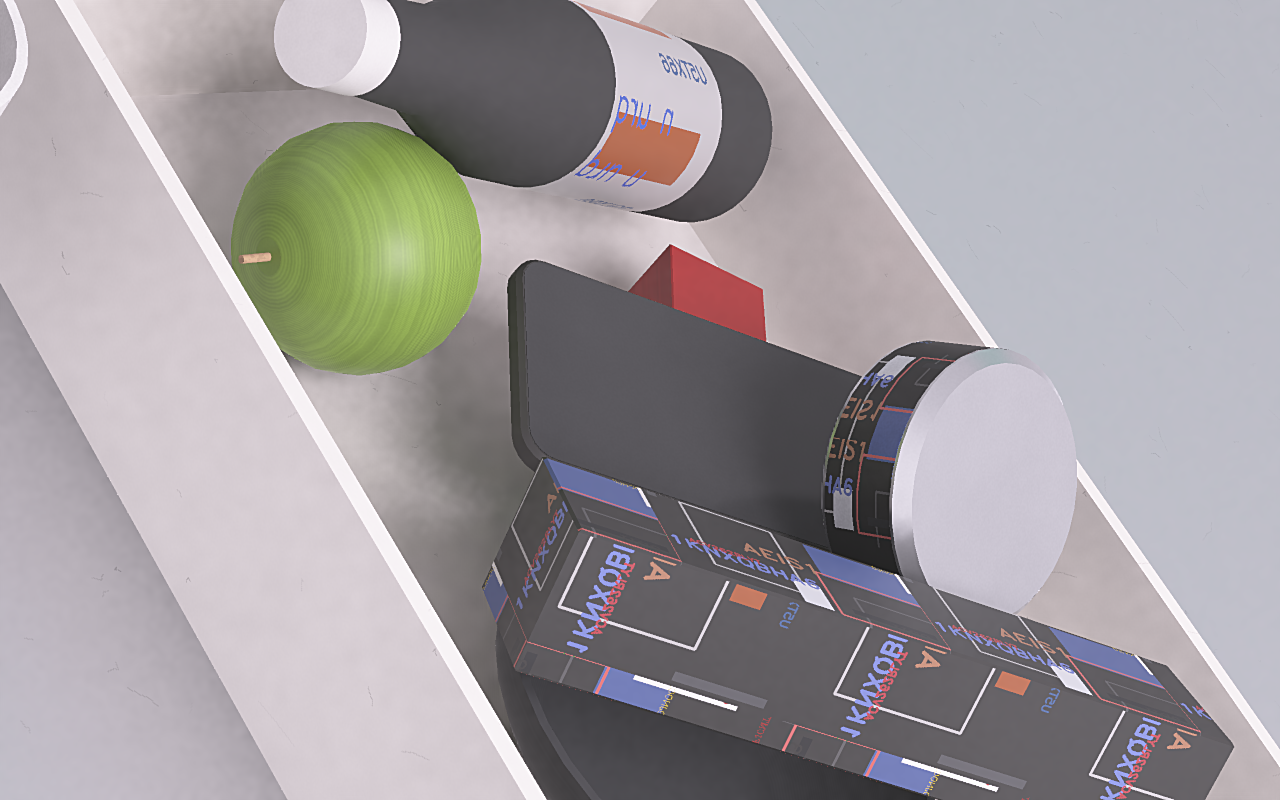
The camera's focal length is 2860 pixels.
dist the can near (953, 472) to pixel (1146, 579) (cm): 11.6
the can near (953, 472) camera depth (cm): 82.8
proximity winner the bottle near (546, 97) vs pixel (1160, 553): bottle near (546, 97)
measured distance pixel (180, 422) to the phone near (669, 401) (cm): 16.4
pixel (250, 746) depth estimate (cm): 75.3
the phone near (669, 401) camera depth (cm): 85.9
